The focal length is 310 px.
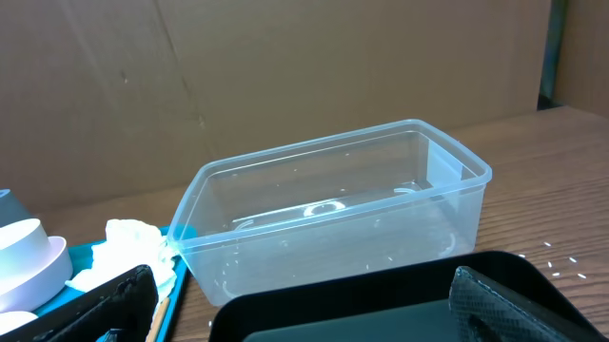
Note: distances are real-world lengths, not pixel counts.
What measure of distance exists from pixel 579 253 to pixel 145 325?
38.1cm

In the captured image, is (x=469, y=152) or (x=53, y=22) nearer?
(x=469, y=152)

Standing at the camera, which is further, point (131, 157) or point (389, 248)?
point (131, 157)

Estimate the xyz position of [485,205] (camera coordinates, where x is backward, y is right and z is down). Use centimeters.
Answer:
(-39.1, 23.5, 4.6)

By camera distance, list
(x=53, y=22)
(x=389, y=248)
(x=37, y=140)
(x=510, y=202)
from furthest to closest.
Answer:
1. (x=37, y=140)
2. (x=53, y=22)
3. (x=510, y=202)
4. (x=389, y=248)

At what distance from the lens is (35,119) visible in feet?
1.88

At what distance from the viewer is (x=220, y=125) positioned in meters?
0.60

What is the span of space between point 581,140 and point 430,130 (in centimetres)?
29.4

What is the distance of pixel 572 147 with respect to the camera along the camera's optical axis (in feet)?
1.54

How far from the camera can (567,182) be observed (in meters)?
0.40

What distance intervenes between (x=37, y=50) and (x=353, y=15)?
1.774 ft

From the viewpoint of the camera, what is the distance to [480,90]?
59.5 centimetres

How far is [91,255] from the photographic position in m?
0.47

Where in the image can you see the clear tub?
(333,209)

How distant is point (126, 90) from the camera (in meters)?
0.56

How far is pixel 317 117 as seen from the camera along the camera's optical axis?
60.1 cm

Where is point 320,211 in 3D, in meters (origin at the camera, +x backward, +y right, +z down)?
(-0.455, 0.027, 0.061)

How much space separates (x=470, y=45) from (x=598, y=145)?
0.26 meters
